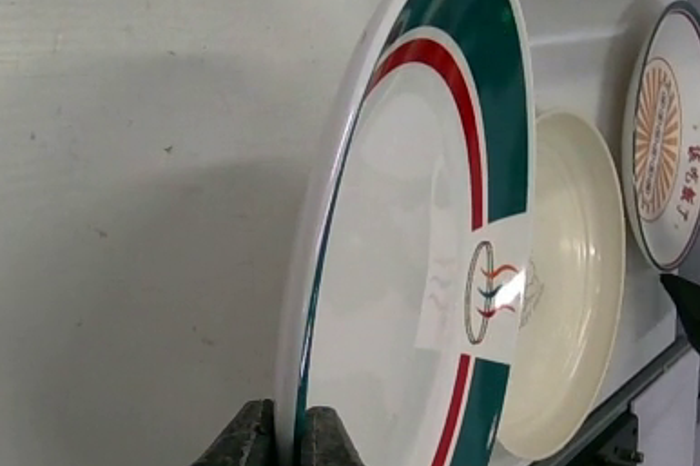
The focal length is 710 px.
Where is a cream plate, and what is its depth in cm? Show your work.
Location: (570, 316)
Opposite edges: (549, 456), (590, 123)
Apparent span = sqrt((590 - 549)**2 + (456 - 123)**2) = 336 px
Real span ~ 19.9 cm
Depth = focal length * real span / apparent span = 710 * 19.9 / 336 = 42.1 cm
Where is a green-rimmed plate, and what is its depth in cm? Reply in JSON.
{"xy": [399, 323], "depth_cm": 23.2}
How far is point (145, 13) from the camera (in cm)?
22.0
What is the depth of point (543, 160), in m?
0.411
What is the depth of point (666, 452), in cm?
69.3
